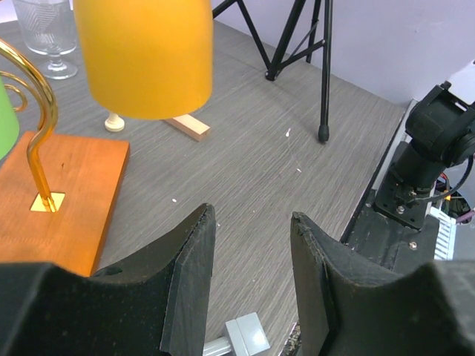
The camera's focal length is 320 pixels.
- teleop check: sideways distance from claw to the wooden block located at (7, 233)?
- The lateral offset of the wooden block located at (7, 233) from the gripper fingertips is 9.0 in to the left.
